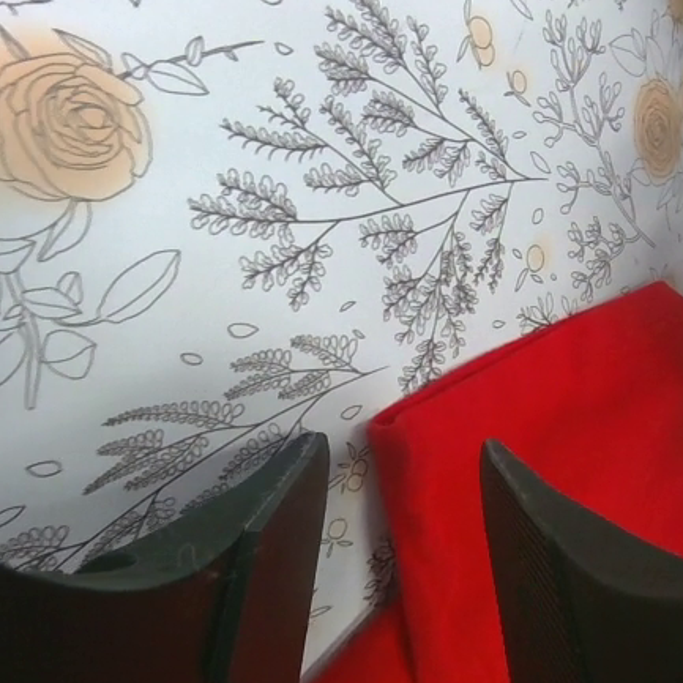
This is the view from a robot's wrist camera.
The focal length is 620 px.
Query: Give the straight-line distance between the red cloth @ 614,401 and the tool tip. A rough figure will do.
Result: 10 cm
